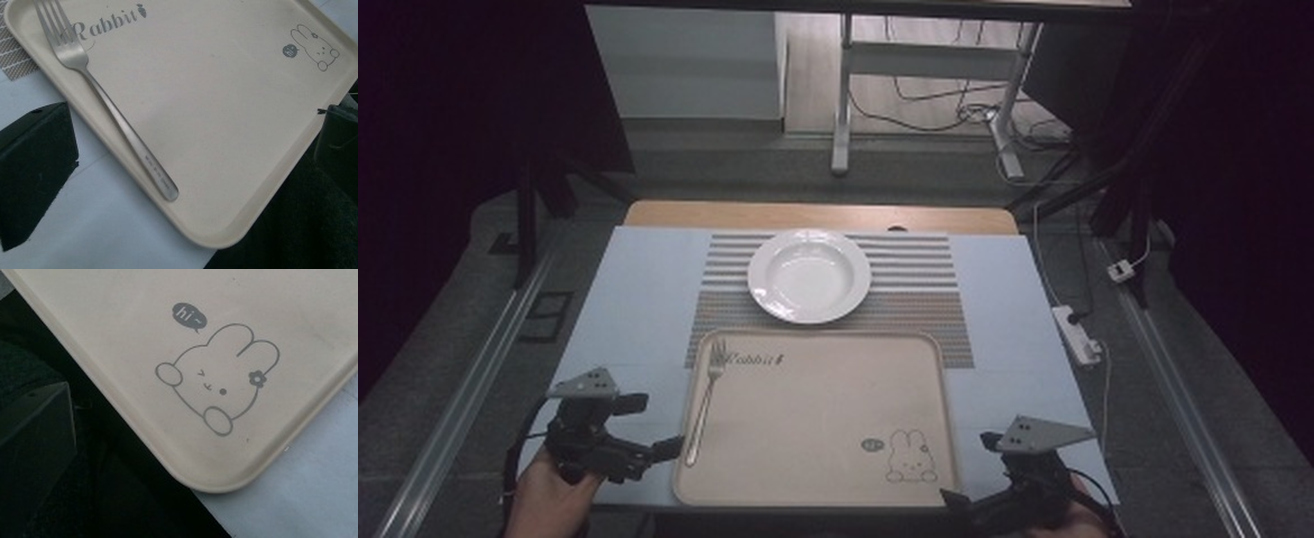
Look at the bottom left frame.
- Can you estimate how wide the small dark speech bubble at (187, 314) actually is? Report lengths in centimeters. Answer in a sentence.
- To grasp the small dark speech bubble at (187, 314), the gripper must open about 1.7 cm.
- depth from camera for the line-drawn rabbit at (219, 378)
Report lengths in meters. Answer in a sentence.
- From the viewpoint of this photo, the line-drawn rabbit at (219, 378) is 0.196 m away.
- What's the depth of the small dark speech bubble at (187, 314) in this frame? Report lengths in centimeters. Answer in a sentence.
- The z-distance from the camera to the small dark speech bubble at (187, 314) is 22.5 cm.
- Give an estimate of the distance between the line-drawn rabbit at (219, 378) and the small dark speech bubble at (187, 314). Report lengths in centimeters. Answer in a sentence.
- distance from the line-drawn rabbit at (219, 378) to the small dark speech bubble at (187, 314) is roughly 6.0 cm
